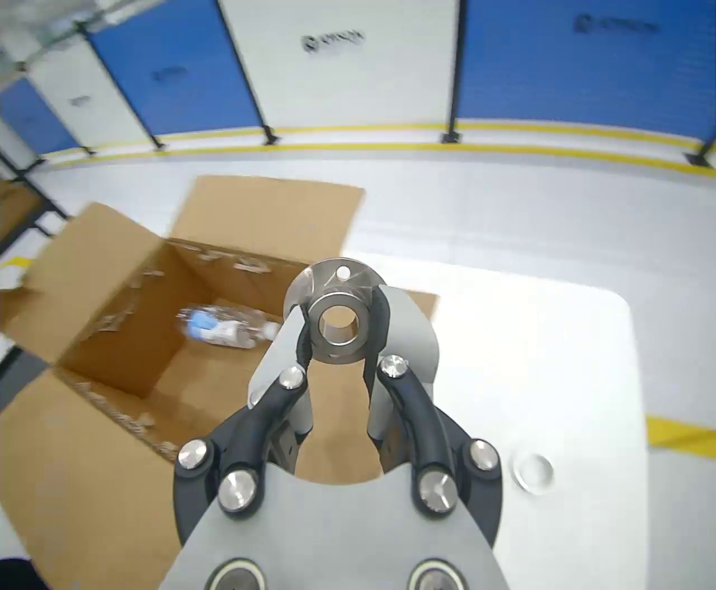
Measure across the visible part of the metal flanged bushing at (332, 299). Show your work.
Real size ≈ 5.8 cm
Endpoints: (316, 359), (343, 258)
Size in pixels = sqrt((343 - 316)^2 + (359 - 258)^2) = 105 px
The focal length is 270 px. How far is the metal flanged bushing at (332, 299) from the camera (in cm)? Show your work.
Depth = focal length * real size / size in pixels = 270 * 5.8 / 105 = 14.9 cm
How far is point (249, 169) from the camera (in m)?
2.094
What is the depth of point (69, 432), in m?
0.257
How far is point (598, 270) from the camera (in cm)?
113.3
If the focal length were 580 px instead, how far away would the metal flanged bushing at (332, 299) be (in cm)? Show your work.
Depth = focal length * real size / size in pixels = 580 * 5.8 / 105 = 32.0 cm
